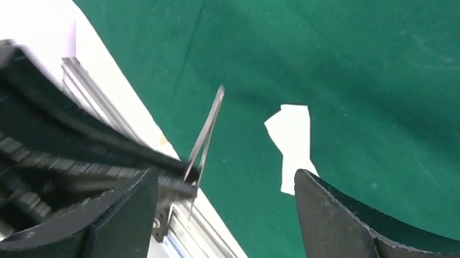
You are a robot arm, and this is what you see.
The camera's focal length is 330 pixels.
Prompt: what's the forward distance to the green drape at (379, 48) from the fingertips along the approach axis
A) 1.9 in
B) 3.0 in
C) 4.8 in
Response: B

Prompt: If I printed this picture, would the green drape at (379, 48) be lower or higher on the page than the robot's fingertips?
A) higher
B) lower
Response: A

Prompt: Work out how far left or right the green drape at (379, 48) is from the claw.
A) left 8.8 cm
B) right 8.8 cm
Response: B

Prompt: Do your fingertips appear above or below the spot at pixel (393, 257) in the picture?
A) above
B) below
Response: A

